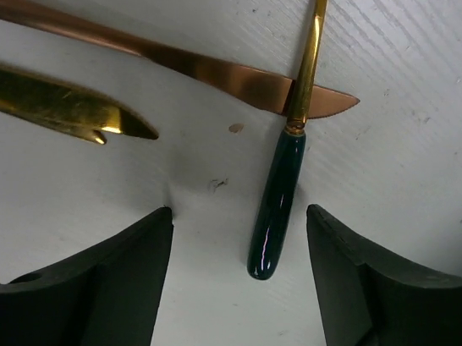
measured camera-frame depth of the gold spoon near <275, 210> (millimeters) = 140
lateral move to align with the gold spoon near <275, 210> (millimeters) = right: 15
